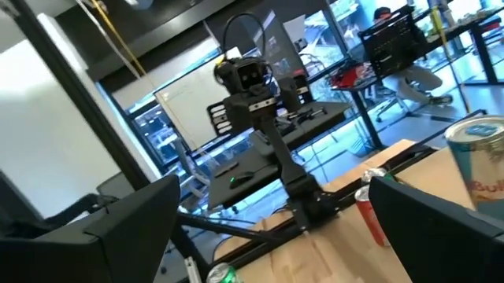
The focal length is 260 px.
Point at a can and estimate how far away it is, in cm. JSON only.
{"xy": [365, 211], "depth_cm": 51.5}
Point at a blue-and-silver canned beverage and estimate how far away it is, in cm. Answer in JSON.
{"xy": [475, 136], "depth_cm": 25.2}
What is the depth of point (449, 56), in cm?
211.2
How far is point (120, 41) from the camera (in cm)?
315.4
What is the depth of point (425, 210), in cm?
7.6
